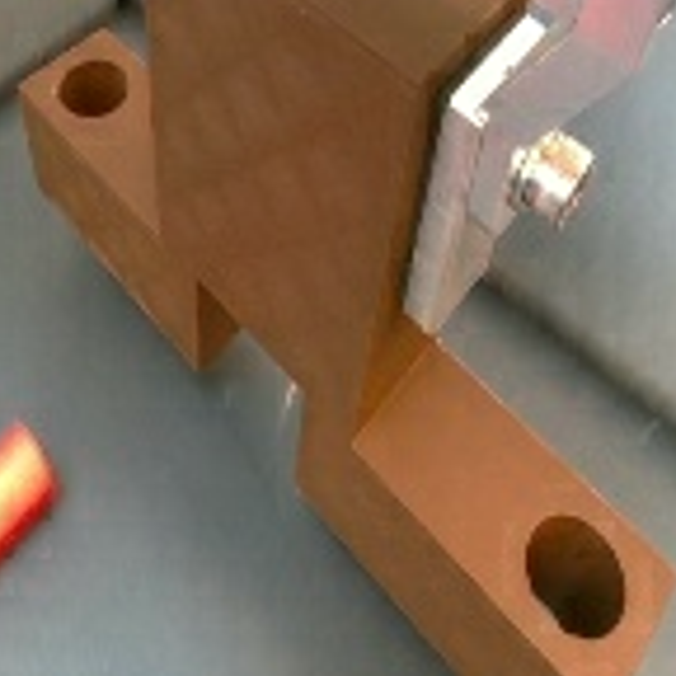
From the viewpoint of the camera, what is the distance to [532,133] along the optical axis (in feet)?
0.369

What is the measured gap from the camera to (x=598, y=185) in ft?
0.715

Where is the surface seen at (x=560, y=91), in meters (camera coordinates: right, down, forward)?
(0.032, -0.027, 0.109)

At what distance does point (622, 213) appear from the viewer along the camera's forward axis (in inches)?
8.49

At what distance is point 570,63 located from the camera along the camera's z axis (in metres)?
0.106

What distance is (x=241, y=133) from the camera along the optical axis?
142mm

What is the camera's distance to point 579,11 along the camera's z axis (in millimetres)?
103

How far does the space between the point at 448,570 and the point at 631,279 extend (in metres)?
0.093

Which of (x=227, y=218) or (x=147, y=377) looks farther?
(x=147, y=377)

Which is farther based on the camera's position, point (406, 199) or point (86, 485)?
point (86, 485)

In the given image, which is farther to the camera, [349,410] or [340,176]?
[349,410]

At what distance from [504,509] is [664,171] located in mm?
95

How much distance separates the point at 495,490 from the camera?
16.8cm

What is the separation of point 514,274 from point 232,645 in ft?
0.384

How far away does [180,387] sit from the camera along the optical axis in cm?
20.8

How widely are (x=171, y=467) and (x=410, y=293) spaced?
8.5 centimetres

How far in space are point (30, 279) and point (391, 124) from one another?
14.9 cm

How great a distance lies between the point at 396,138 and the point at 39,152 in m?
0.145

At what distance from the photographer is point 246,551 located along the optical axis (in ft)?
0.613

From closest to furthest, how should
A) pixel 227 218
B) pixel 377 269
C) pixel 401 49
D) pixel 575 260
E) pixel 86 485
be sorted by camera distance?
pixel 401 49 < pixel 377 269 < pixel 227 218 < pixel 86 485 < pixel 575 260

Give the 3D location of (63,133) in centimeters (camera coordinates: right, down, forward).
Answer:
(-7.9, -4.4, 20.4)

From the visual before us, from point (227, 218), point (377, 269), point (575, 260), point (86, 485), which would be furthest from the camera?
point (575, 260)

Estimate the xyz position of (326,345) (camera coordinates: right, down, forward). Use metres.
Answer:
(-0.003, 0.001, 0.155)
